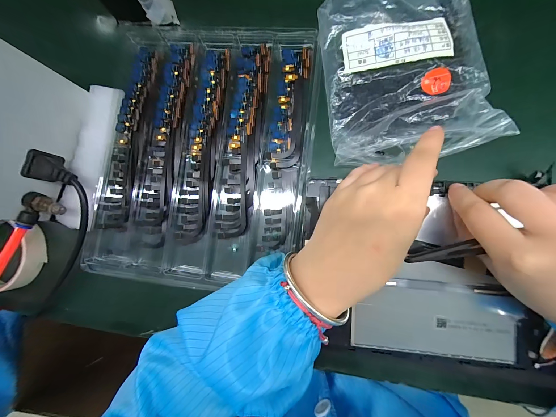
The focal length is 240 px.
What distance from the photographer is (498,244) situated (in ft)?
0.48

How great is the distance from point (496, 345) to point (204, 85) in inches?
13.85

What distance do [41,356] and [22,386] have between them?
5.2 cm

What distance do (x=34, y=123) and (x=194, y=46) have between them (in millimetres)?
168

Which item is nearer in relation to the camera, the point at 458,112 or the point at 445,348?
the point at 445,348

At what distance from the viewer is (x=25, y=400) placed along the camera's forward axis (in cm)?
46.6

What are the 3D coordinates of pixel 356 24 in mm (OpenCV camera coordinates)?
(72, -168, 215)

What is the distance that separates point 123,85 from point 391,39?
269 mm

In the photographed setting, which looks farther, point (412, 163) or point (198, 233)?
point (198, 233)

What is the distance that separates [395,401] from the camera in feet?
0.77

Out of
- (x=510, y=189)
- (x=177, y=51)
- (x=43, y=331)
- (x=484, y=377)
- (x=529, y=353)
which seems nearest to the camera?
(x=510, y=189)

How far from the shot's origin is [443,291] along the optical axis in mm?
197

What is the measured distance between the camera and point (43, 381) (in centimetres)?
48.5

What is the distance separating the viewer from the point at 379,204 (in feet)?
0.50

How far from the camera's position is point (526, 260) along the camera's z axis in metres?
0.13

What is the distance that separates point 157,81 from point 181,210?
0.459 feet

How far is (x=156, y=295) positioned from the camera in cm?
36.2

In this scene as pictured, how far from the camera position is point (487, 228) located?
15.3 cm

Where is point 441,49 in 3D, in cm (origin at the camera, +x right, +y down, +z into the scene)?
(14.6, -14.3, 21.1)

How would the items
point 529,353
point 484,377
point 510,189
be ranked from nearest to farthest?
point 510,189 < point 529,353 < point 484,377

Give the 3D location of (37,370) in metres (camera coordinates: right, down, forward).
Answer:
(-0.478, 0.322, 0.467)

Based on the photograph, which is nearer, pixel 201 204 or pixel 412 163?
pixel 412 163

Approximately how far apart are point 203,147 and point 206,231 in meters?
0.09
